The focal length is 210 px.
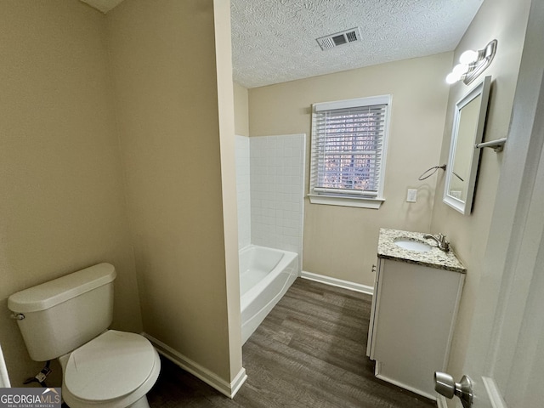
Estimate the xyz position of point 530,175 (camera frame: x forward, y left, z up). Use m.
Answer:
(0.38, -0.47, 0.05)

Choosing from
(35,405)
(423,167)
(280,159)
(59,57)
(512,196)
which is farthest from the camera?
(280,159)

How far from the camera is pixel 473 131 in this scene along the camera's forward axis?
1200mm

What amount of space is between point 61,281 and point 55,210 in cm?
40

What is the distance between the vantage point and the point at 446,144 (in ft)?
5.65

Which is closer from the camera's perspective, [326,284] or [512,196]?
[512,196]

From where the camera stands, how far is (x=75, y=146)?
126 centimetres

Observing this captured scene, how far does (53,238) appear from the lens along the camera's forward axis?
121 cm

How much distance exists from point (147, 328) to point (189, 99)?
177 centimetres

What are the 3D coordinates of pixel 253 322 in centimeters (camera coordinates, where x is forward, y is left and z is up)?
(185, 16, -103)

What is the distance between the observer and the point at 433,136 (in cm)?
190

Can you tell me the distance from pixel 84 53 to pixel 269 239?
2.35 m

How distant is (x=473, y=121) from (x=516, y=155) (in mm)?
1109

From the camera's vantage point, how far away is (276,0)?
1.24 m

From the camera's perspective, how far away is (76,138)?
1.27m

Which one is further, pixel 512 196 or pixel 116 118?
pixel 116 118

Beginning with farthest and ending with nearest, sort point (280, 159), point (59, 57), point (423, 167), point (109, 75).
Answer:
point (280, 159)
point (423, 167)
point (109, 75)
point (59, 57)

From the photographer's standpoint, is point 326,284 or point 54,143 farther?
point 326,284

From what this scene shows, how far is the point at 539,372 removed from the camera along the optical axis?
1.04 feet

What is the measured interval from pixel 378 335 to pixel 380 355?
5.8 inches

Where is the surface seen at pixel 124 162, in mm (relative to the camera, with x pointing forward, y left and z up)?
(1488, 1029, 288)

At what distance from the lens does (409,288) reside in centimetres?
128

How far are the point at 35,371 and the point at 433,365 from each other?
90.5 inches
